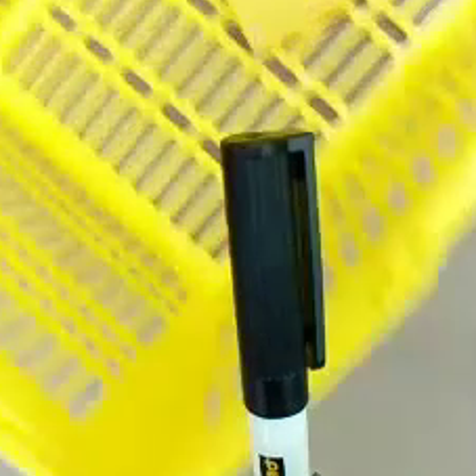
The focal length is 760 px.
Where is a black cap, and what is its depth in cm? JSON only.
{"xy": [267, 164], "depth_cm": 11.4}
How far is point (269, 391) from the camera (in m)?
0.127
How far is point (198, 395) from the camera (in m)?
0.284
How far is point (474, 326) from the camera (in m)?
0.396
